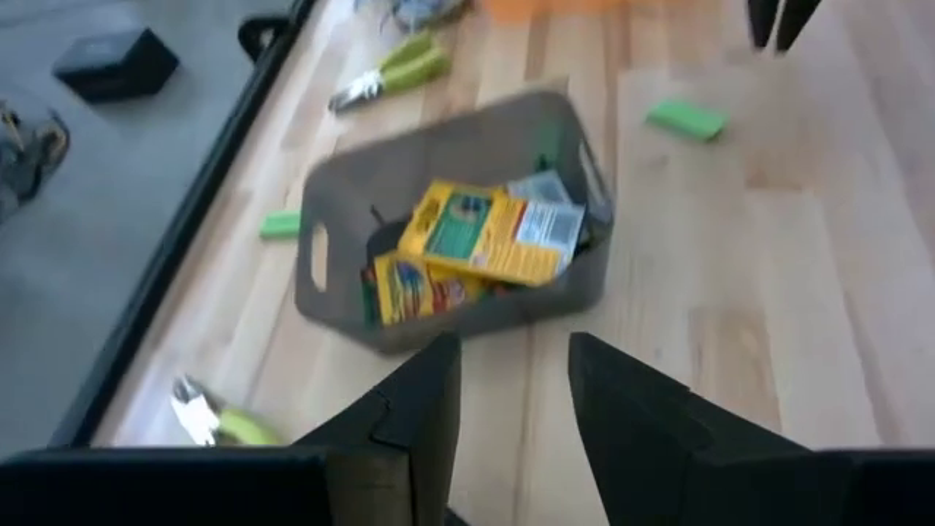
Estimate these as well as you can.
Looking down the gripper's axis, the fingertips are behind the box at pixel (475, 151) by 10.6 inches.
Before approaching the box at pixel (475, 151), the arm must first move 0.3 inches left and 0.6 inches up.
